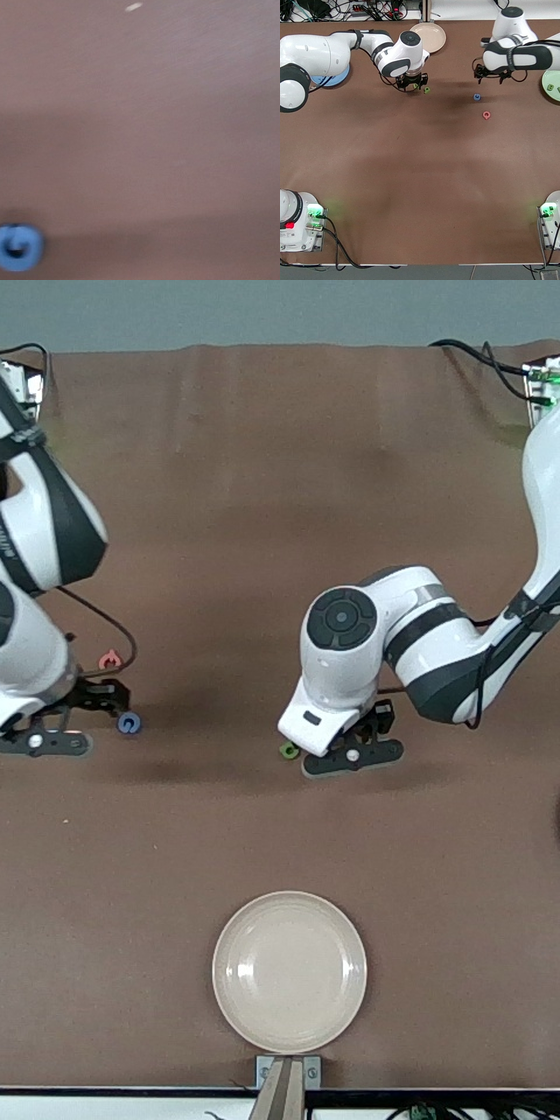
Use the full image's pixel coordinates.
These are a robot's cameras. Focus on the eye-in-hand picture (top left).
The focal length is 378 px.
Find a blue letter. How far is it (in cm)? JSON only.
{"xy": [15, 247], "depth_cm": 23.8}
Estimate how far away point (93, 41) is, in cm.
22.1
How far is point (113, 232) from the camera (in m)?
0.245
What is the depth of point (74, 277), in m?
0.251
